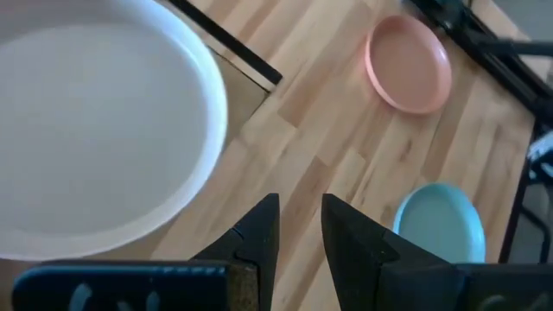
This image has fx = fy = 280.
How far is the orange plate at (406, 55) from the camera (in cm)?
53.5
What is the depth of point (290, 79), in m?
0.431
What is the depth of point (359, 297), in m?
0.069
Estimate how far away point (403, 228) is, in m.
0.449
